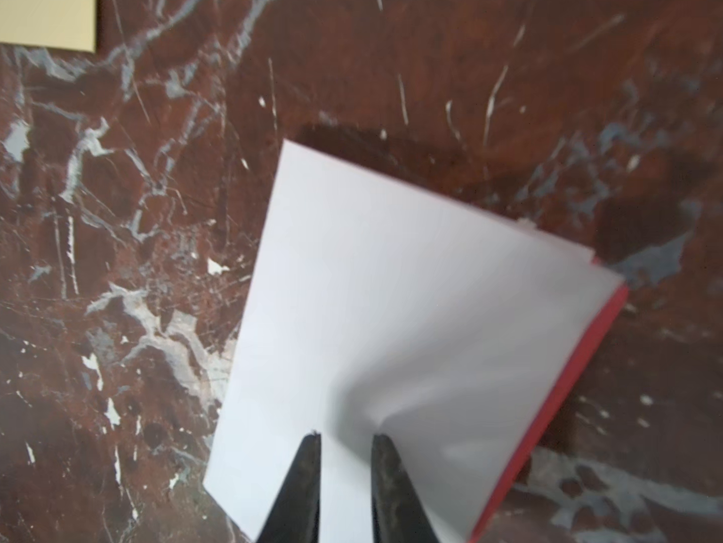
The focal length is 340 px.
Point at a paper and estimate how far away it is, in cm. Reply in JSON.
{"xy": [419, 315], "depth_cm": 9.0}
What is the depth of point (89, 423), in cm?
16.4
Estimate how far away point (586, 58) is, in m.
0.075
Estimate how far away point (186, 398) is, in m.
0.136
